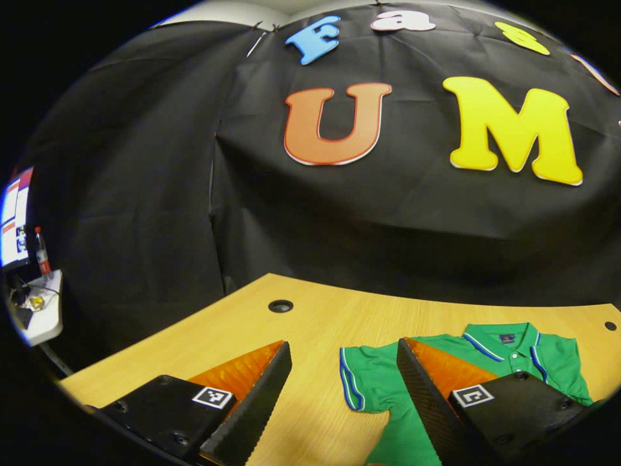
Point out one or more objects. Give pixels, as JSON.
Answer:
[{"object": "striped band", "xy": [347, 378]}]

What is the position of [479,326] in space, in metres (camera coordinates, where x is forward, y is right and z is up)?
(0.258, 0.310, -0.207)

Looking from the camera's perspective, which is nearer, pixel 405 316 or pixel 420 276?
pixel 405 316

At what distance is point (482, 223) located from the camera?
1.133 ft

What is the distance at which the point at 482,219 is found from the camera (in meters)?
0.344

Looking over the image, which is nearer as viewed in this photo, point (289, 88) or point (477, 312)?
point (477, 312)

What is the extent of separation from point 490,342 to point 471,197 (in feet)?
1.155

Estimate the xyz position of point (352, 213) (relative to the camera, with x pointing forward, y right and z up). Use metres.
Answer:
(0.508, 0.104, 0.056)

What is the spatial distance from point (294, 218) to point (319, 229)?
8.5 centimetres

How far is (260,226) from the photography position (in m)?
0.657

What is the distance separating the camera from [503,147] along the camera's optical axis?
0.881 ft

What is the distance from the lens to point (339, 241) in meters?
0.554

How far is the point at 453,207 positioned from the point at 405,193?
118mm

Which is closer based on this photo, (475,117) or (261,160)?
(475,117)

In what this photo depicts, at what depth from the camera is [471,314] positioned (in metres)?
0.311

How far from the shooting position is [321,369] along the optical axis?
254 millimetres

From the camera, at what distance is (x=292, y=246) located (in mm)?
628

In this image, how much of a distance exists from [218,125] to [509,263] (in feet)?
3.425
